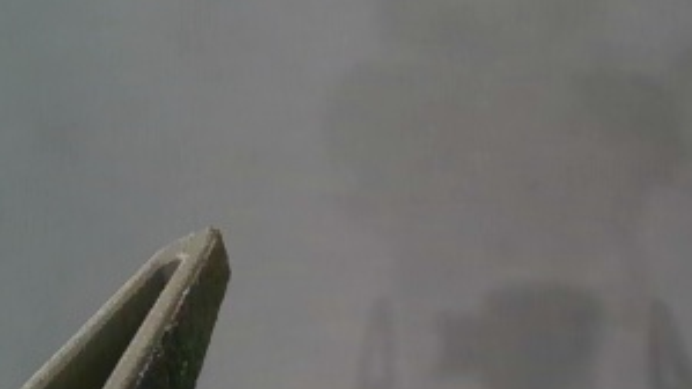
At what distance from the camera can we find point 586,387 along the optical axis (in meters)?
0.269

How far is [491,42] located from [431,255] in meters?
0.085

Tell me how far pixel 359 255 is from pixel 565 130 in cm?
9.3

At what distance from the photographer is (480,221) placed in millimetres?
286

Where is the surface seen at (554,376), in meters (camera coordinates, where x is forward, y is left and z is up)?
(0.273, -0.079, -0.069)

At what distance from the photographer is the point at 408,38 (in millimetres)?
301

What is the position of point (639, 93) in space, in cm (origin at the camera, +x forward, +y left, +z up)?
(27.6, -11.1, 3.8)

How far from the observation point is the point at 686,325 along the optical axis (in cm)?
26.3

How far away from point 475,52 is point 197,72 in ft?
0.366

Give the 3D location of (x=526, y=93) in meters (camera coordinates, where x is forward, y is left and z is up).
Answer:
(0.288, -0.070, 0.039)

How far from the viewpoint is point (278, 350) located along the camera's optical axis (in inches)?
11.81

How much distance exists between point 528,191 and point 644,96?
0.184ft

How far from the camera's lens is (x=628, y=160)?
0.901 feet

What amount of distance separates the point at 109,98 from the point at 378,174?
115 mm

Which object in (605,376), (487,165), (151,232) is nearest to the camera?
(605,376)

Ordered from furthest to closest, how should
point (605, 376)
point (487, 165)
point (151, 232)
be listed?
1. point (151, 232)
2. point (487, 165)
3. point (605, 376)

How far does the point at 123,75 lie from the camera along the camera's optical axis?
32.7 cm

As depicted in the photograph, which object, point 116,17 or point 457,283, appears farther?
point 116,17

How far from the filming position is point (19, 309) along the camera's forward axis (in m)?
0.326

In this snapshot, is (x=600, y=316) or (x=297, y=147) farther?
(x=297, y=147)

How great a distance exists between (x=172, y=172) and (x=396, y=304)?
105mm

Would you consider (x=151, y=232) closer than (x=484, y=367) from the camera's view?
No

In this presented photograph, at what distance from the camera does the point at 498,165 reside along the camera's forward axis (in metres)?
0.287
